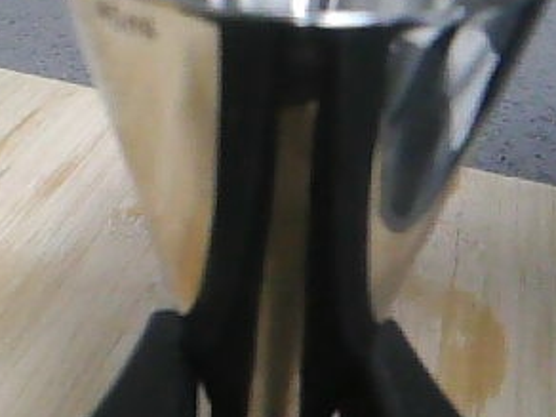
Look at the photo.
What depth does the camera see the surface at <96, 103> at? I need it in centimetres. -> roughly 31.0 centimetres
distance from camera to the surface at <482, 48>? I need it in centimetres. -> roughly 7.3 centimetres
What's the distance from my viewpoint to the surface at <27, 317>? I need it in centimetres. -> roughly 22.0 centimetres
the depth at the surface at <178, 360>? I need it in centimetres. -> roughly 9.6 centimetres
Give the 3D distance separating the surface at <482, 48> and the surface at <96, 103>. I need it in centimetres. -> roughly 25.0 centimetres
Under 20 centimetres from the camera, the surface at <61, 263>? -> no
